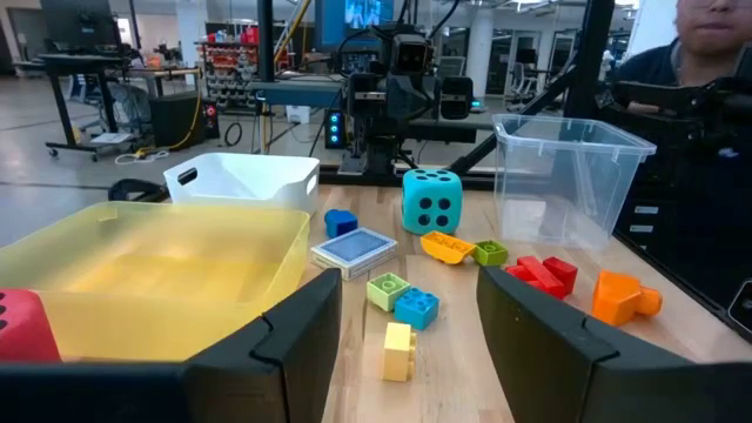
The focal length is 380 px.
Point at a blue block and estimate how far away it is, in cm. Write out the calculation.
Pixel: (416, 307)
Endpoints: (399, 299), (435, 316)
Apparent size = √((435 − 399)² + (316 − 299)²) = 40 px
Real size ≈ 3.8 cm
Distance from the camera = focal length × real size ÷ apparent size = 380 × 3.8 ÷ 40 = 36.1 cm
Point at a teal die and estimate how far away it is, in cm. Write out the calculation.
Pixel: (431, 187)
Endpoints: (403, 202), (461, 202)
Apparent size = 461 − 403 = 58 px
Real size ≈ 8.0 cm
Distance from the camera = focal length × real size ÷ apparent size = 380 × 8.0 ÷ 58 = 52.4 cm
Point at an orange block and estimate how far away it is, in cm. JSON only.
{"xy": [623, 300], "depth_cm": 36.2}
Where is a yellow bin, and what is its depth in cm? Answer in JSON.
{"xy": [153, 275], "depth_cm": 42.4}
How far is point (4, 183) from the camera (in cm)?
317.8
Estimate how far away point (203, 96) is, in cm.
467.3
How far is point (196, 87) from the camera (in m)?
4.27
